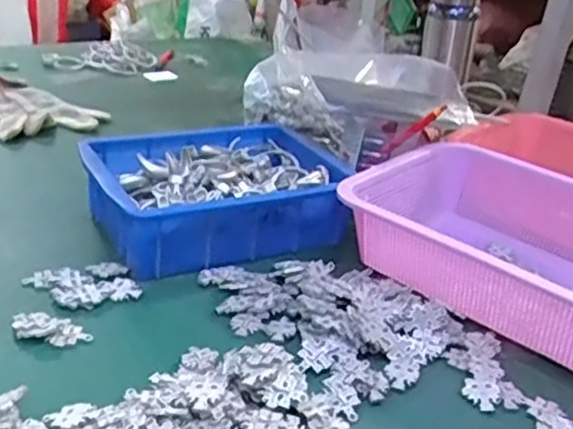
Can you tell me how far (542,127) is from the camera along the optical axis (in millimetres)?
856

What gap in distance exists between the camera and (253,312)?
1.817 feet

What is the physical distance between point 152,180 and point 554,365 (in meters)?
0.385

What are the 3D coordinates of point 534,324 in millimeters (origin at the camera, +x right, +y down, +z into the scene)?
(194, 86, 535)

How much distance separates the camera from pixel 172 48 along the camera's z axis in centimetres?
125.9

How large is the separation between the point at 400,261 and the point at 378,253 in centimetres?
2.3

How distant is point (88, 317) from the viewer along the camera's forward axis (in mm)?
532

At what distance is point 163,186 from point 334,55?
1.023ft

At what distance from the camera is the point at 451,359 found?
53.4 centimetres

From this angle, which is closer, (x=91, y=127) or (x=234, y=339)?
(x=234, y=339)

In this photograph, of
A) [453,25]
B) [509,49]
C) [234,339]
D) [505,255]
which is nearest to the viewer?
[234,339]

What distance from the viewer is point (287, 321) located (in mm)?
547

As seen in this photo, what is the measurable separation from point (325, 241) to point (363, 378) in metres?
0.215

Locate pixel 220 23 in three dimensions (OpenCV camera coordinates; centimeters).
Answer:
(-22.1, -64.0, 227.0)

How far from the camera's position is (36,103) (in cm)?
90.5

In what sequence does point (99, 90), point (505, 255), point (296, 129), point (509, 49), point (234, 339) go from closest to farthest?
point (234, 339) < point (505, 255) < point (296, 129) < point (99, 90) < point (509, 49)

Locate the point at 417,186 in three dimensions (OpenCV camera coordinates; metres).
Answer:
(0.140, -0.030, 0.730)

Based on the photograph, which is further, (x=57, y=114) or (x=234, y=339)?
(x=57, y=114)

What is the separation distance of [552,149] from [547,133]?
29 millimetres

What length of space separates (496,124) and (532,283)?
35.4cm

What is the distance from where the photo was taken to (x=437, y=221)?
74.1 centimetres

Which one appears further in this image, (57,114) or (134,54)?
(134,54)

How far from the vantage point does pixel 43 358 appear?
0.486 m
